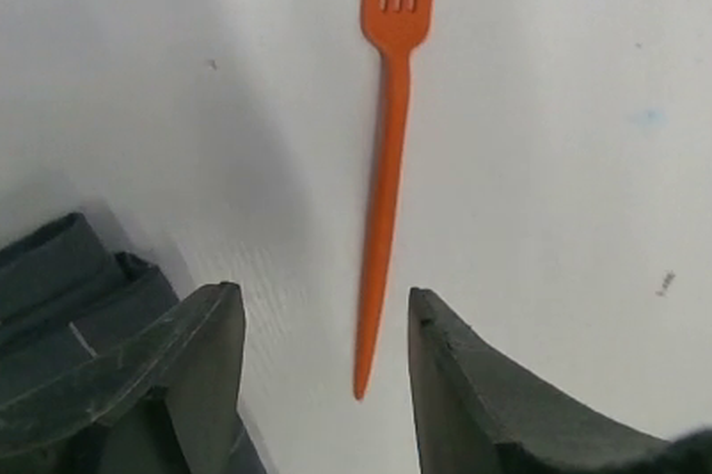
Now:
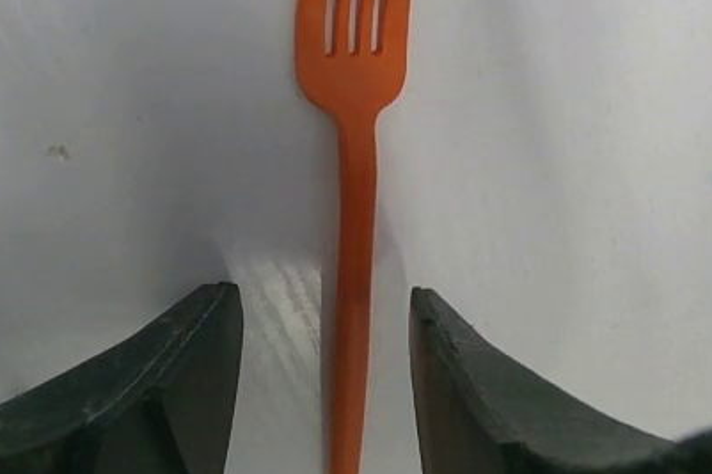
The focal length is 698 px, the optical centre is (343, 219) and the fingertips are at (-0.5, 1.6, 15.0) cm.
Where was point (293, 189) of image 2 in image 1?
[352, 101]
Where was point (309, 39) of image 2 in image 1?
out of view
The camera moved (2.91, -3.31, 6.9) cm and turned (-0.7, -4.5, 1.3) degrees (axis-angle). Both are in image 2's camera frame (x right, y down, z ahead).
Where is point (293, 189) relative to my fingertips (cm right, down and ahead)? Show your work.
Same point in image 1: (352, 101)
Lens distortion: small
With the camera's turn undone = (352, 101) rotated by (0.7, 4.5, -1.3) degrees = (404, 91)
Parallax in x = 404 − 293 = 111 px
Pixels from centre = 404 − 343 = 61 px
Depth = (focal length × move right − pixels from centre × move ahead) / parallax = (698 × 2.91 − 61 × 6.9) / 111 = (2031.18 − 420.9) / 111 = 1610.28 / 111 = 14.5 cm
Right of the camera = (x − centre x) × depth / focal length = (293 − 343) × 14.5 / 698 = -1.0 cm
Down from the camera = (y − centre y) × depth / focal length = (189 − 219) × 14.5 / 698 = -0.6 cm
From the fingertips = (right, down, depth) − fingertips = (-1.0, -0.6, 14.5) − (-0.5, 1.6, 15.0) = (-0.5, -2.2, -0.5) cm
Between the fingers? maybe
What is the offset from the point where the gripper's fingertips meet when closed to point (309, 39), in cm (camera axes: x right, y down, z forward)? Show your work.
Same point in image 1: out of view, so can't triangulate
Depth by eye ≈ 13.1 cm
Right of the camera = (x − centre x) × depth / focal length = (309 − 343) × 13.1 / 698 = -0.6 cm
Down from the camera = (y − centre y) × depth / focal length = (39 − 219) × 13.1 / 698 = -3.4 cm
From the fingertips = (right, down, depth) − fingertips = (-0.6, -3.4, 13.1) − (-0.5, 1.6, 15.0) = (-0.1, -5.0, -1.9) cm
Between the fingers? no
